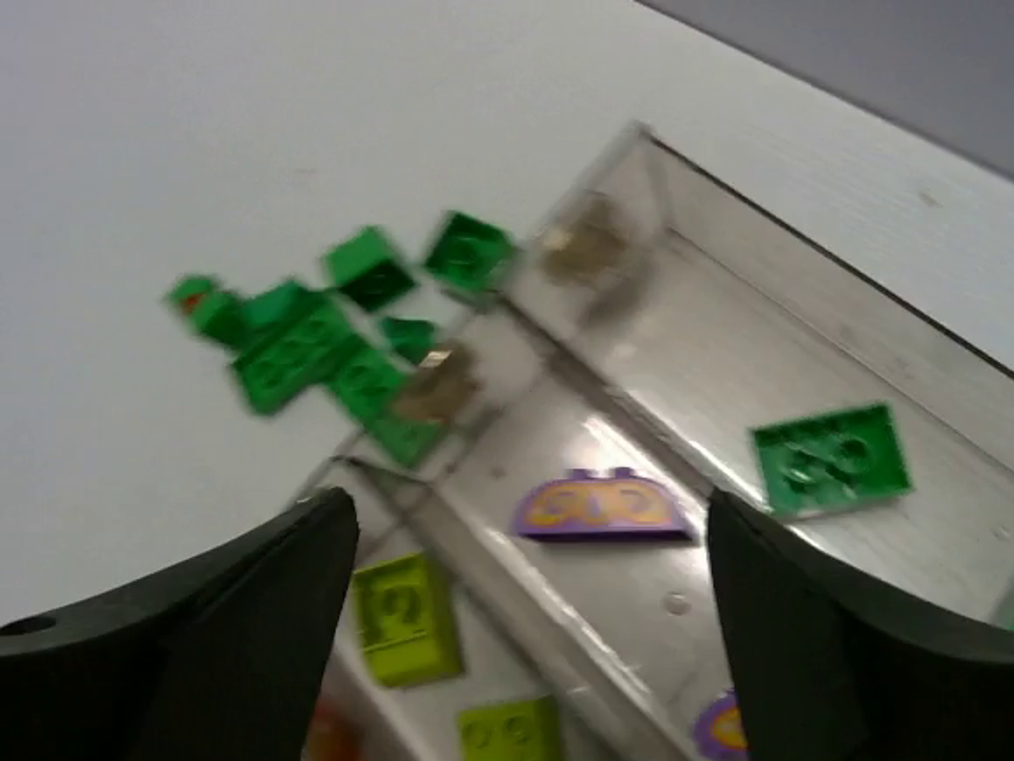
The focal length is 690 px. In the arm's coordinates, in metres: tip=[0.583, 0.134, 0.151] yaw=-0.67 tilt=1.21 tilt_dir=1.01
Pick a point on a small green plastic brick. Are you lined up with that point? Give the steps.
Small green plastic brick: at (409, 634)
Spot straight below the gripper: (629, 569)
Gap right in the picture ~ -0.083 m
Gap up in the picture ~ -0.025 m
Picture right, in the arm's axes = (cos(yaw), sin(yaw)) = (cos(-0.67), sin(-0.67)) = (0.784, -0.621)
Picture up, in the arm's axes = (-sin(yaw), cos(yaw)) = (0.621, 0.784)
Move = gap right * picture right + gap up * picture up = -0.083 * (0.784, -0.621) + (-0.025) * (0.621, 0.784) = (-0.081, 0.032) m
Goal = tip + move = (0.583, 0.134) + (-0.081, 0.032) = (0.502, 0.166) m
Length of the move = sqrt((-0.081)**2 + 0.032**2) = 0.087 m
Lined up (within 0.02 m)? 0.087 >= 0.02, so no
